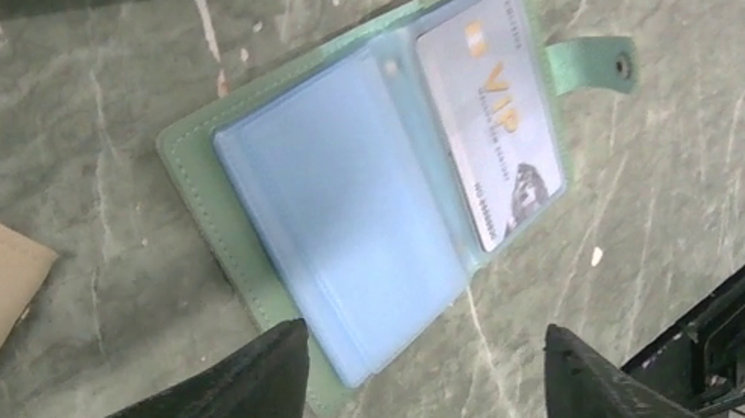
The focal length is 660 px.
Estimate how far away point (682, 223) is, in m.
0.390
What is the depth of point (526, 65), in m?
0.254
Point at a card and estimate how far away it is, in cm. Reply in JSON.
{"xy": [477, 58], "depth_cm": 23.4}
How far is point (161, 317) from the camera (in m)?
0.180
